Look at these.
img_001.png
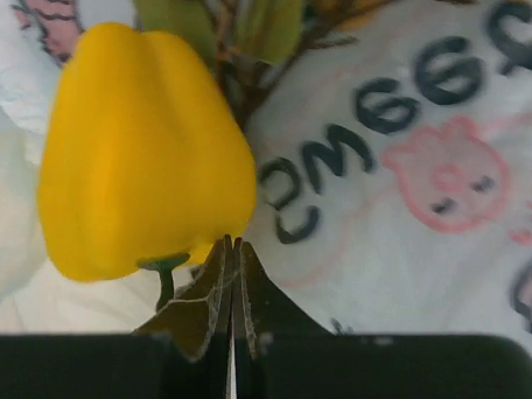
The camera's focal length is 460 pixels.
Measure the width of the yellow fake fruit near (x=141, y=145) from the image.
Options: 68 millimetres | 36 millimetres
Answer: 68 millimetres
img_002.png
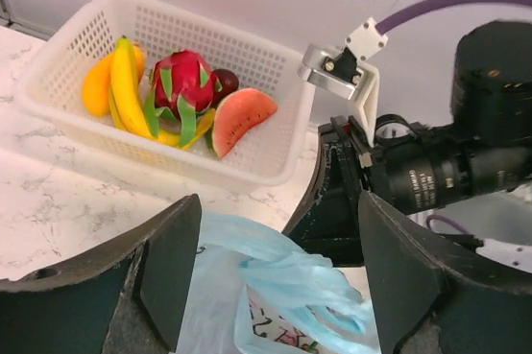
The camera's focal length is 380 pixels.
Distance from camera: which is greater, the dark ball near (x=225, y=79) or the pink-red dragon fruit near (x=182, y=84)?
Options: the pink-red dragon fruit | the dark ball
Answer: the dark ball
